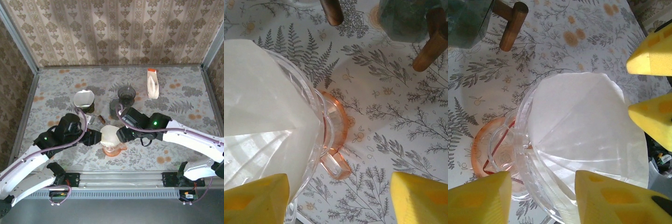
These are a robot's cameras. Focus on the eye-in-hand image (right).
Question: How far in front of the tool tip does the white paper filter near (590,126) sit along the gripper's axis, ignoring sideways offset?
Answer: Roughly 0.066 m.

Question: Is the white paper filter near (590,126) found on the right side of the jaws from the camera's view? Return a boolean.
Answer: True

